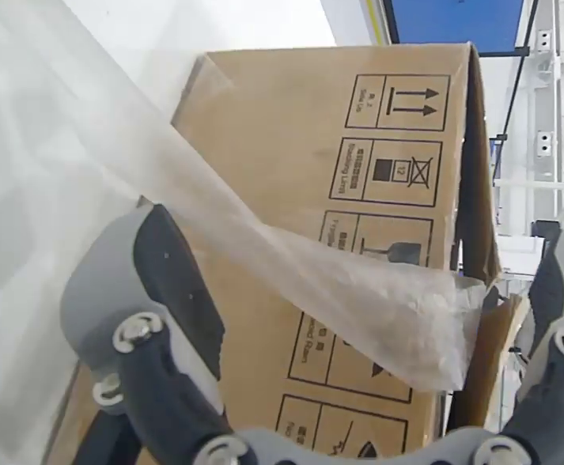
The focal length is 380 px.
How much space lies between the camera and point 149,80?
21.5 centimetres

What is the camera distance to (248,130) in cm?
20.9

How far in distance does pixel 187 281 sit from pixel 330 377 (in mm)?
70

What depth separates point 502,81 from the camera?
285.8cm

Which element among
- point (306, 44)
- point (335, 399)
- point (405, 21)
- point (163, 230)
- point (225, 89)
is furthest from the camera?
point (405, 21)

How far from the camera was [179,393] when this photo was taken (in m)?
0.077

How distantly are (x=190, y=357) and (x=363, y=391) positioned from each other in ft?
0.259

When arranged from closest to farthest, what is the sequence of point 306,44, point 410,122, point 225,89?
1. point 410,122
2. point 225,89
3. point 306,44

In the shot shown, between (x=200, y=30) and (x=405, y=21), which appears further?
(x=405, y=21)

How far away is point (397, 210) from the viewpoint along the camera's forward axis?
0.159m

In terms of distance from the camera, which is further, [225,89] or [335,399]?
[225,89]

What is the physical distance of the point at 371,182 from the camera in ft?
0.552

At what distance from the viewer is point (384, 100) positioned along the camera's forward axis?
180 millimetres

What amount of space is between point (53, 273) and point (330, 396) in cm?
13.1

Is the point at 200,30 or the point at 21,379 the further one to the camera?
the point at 200,30

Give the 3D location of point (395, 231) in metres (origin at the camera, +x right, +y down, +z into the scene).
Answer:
(0.048, 0.000, 0.156)

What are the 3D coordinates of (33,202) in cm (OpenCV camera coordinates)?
(-10.1, -1.2, 17.3)

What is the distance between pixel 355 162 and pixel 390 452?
4.72 inches

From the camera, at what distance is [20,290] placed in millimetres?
172

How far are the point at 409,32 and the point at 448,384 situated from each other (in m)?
3.171

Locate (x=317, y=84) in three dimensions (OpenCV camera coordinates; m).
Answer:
(0.019, -0.080, 0.200)

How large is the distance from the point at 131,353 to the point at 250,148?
140 mm

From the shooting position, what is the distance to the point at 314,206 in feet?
0.580
